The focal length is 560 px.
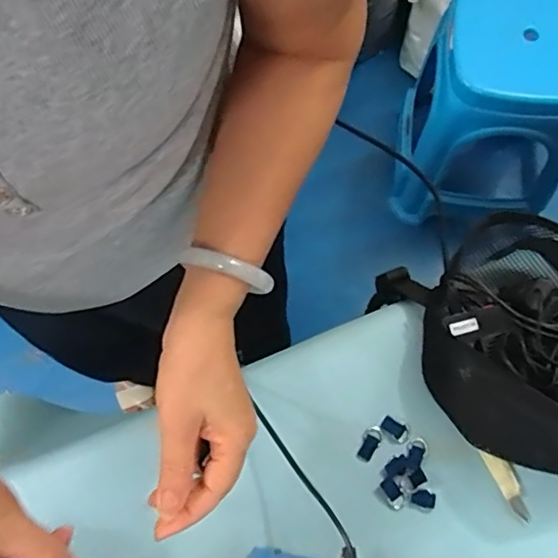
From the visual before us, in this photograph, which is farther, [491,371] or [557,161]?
[557,161]

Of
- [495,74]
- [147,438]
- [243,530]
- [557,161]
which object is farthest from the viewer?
[557,161]

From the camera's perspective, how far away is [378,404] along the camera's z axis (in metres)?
0.526

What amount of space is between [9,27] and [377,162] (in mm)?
1234

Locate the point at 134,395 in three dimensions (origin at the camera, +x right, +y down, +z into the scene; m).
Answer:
(-0.304, 0.249, 1.221)

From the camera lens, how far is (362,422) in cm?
52.4

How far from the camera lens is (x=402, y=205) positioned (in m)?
1.339

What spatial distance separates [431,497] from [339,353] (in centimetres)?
15.7

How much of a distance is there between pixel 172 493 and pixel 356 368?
242mm

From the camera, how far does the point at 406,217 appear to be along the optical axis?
1.339 metres

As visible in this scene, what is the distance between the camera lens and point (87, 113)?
0.750 feet

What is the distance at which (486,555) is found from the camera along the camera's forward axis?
0.483m

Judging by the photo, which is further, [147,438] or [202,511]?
[147,438]

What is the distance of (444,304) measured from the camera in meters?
0.512

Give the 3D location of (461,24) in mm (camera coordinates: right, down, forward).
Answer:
(325, -449, 977)

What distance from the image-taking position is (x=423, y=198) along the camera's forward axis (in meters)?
1.297

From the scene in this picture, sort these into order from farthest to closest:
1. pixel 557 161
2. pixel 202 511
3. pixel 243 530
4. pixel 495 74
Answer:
pixel 557 161 > pixel 495 74 > pixel 243 530 > pixel 202 511

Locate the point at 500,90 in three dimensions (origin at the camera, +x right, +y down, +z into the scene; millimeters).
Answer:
(377, -317, 927)

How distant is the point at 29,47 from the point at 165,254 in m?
0.257

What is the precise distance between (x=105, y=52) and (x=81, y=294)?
0.847ft

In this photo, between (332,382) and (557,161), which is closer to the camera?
(332,382)

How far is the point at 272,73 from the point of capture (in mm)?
354

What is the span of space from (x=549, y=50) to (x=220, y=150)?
798 mm
